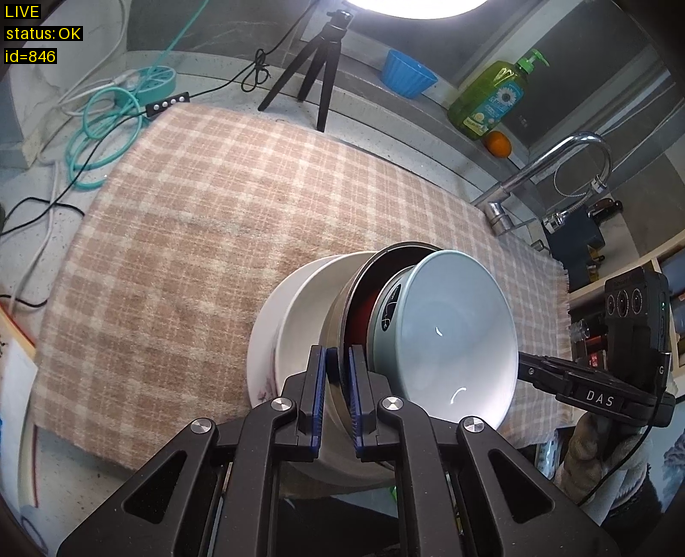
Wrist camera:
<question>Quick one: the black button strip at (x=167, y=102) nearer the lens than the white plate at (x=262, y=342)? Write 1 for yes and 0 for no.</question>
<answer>0</answer>
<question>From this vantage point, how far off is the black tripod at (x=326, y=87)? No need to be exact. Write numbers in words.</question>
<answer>Twelve inches</answer>
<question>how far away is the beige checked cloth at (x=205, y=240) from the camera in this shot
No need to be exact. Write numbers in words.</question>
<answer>Eight inches</answer>
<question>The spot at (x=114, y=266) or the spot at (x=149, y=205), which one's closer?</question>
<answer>The spot at (x=114, y=266)</answer>
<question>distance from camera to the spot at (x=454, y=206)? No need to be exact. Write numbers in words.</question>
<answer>Sixteen inches</answer>
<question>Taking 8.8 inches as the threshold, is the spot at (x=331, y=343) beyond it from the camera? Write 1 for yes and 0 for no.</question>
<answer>0</answer>
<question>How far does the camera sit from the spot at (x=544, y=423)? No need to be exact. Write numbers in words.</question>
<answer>Fourteen inches</answer>
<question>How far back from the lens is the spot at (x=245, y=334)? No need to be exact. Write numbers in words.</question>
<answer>Eight inches</answer>
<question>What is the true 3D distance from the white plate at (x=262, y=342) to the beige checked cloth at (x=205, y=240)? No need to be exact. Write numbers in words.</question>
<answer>Four inches</answer>
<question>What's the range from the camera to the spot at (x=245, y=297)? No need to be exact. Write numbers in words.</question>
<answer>Eight inches</answer>
